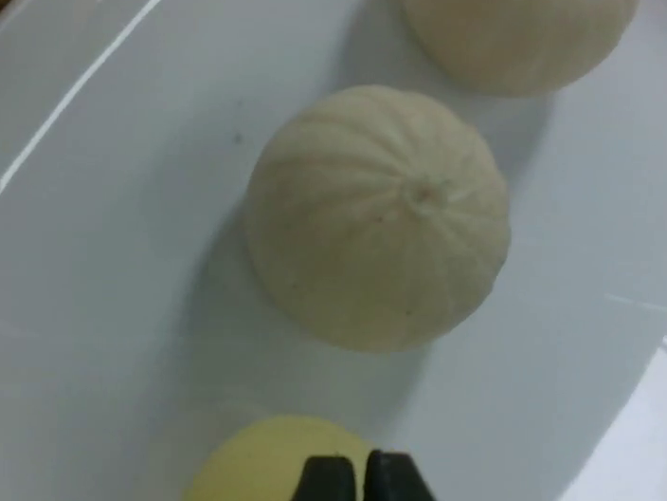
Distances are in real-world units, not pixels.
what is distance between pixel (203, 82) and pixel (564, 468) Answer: The distance from pixel (203, 82) to pixel (564, 468) is 11.7 centimetres.
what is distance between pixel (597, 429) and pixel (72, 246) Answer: The distance from pixel (597, 429) to pixel (72, 246) is 12.4 centimetres.
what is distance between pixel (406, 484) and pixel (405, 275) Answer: The distance from pixel (406, 484) to pixel (405, 275) is 5.5 centimetres.
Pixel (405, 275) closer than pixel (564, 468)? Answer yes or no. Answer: Yes
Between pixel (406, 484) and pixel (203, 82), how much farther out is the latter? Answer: The extra depth of pixel (203, 82) over pixel (406, 484) is 7.6 centimetres.
